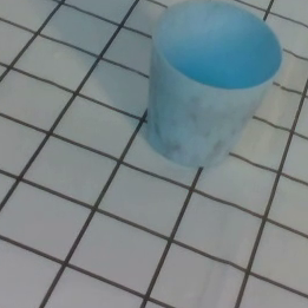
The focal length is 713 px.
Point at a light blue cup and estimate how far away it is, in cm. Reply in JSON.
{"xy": [208, 89], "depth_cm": 38.6}
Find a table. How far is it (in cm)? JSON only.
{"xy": [44, 215], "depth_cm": 41.2}
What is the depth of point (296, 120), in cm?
50.6
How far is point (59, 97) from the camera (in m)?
0.475
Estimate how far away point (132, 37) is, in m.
0.529
